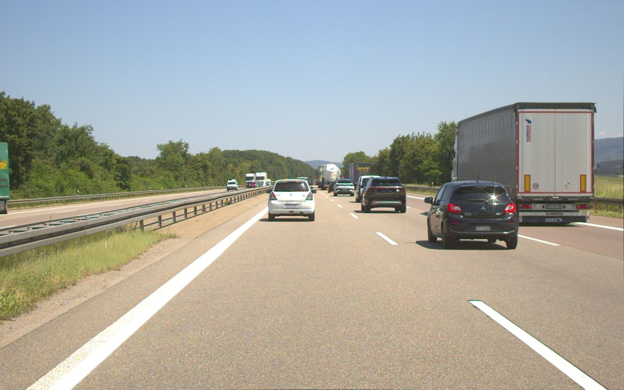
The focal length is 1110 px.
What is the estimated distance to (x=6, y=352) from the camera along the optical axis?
9949mm

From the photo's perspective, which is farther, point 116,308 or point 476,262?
point 476,262

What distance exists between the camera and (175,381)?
8.30 m

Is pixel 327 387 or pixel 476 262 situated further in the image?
pixel 476 262

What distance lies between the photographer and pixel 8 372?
344 inches

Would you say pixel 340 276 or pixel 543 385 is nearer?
pixel 543 385

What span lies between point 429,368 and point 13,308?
5.57 metres

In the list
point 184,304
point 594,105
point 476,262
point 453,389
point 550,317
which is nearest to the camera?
point 453,389

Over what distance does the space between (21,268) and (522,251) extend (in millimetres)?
11433

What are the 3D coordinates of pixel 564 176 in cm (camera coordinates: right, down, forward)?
(804, -44, 3513)

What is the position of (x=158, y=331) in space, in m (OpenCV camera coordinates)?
(-1.51, 1.39, 11.04)

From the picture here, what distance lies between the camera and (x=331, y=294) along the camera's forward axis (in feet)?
48.4

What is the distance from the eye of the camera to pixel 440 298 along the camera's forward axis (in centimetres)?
1427

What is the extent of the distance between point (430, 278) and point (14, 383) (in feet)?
32.4

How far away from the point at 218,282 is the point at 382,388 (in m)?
8.44

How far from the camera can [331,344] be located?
33.7 feet

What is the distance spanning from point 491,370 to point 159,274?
9354 millimetres

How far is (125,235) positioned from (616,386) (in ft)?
58.9

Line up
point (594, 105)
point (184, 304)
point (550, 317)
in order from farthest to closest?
point (594, 105) > point (184, 304) > point (550, 317)

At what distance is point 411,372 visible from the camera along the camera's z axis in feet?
29.0

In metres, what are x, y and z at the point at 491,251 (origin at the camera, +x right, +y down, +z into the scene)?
(3.89, 1.28, 23.88)

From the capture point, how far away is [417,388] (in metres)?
8.08

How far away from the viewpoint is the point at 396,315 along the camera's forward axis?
12.5 m
